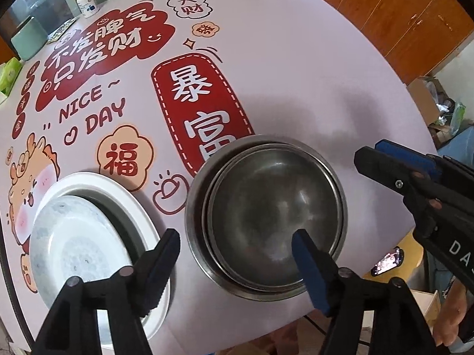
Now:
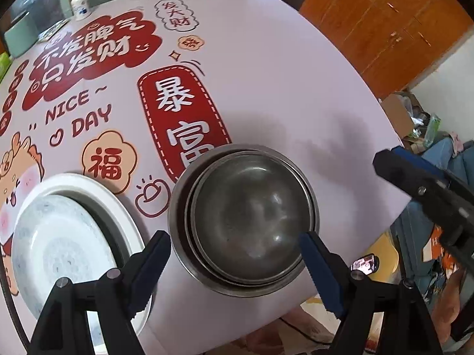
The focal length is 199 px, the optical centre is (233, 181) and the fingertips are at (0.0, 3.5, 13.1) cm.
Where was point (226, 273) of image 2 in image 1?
[243, 278]
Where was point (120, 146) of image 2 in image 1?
[136, 140]
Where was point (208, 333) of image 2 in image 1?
[225, 333]
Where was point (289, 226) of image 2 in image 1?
[316, 227]
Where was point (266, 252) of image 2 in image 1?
[288, 256]
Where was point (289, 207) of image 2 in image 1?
[316, 206]
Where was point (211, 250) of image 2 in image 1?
[229, 253]
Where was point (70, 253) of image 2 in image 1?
[87, 252]
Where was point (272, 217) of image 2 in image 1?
[298, 217]
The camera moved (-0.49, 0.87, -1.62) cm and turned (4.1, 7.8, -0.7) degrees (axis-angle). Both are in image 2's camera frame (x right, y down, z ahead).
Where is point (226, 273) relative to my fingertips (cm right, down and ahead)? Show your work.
In image 1: (243, 278)
Lens distortion: too large to triangulate
Depth by eye ~ 15.0 cm
Right of the camera ~ -0.6 cm
Down from the camera ~ 7.4 cm
Offset = (right, down, depth) - fingertips = (-0.6, 7.4, 15.0) - (0.0, 3.5, 13.1) = (-0.6, 3.9, 1.9) cm
Between the fingers? no
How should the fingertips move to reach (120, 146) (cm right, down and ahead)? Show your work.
In image 1: (136, 140)
Lens distortion: too large to triangulate
Depth by eye ~ 22.4 cm
Right of the camera ~ -14.5 cm
Down from the camera ~ -4.6 cm
Offset = (right, down, depth) - fingertips = (-14.5, -4.6, 22.4) - (0.0, 3.5, 13.1) = (-14.5, -8.1, 9.3) cm
Between the fingers? no
